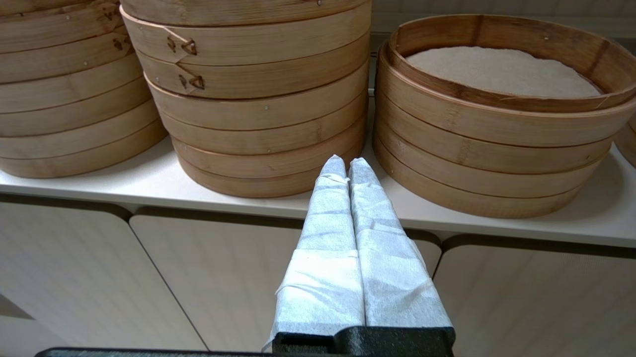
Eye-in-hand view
How far off is the spot at (436, 193) from whoever took this picture in inches? About 14.5 inches
Tell me how far into the scene the spot at (584, 100) sits, measured from the camera. Use inches. About 10.6 inches
how far away is the spot at (579, 159) from the camera in this shot
Use inches. About 12.2 inches
distance camera the spot at (160, 138)
Use inches. About 19.2 inches
What is the depth value of the spot at (25, 164) in inches? About 16.6 inches
For this image, determine the depth of the spot at (160, 105). Use inches. About 13.9 inches
What's the distance from my viewpoint to the spot at (120, 337) in inches? About 29.7 inches
